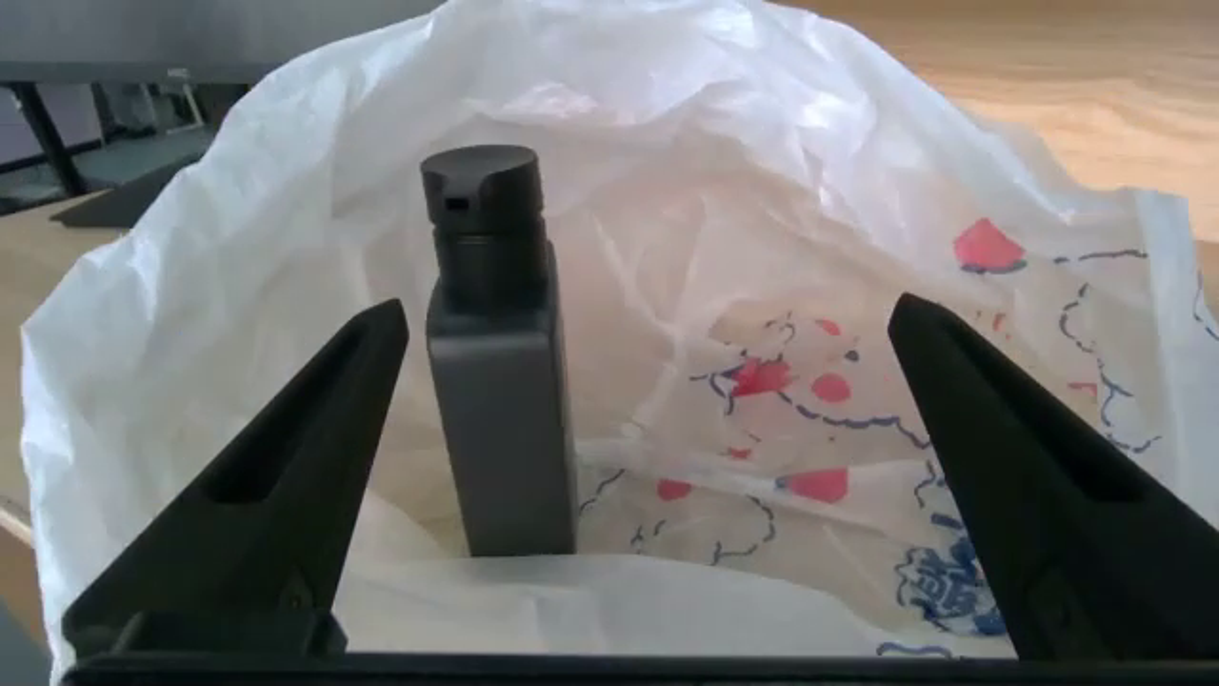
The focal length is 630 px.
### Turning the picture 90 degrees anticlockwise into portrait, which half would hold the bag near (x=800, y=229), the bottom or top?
top

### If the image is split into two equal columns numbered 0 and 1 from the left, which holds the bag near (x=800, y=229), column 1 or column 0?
column 1

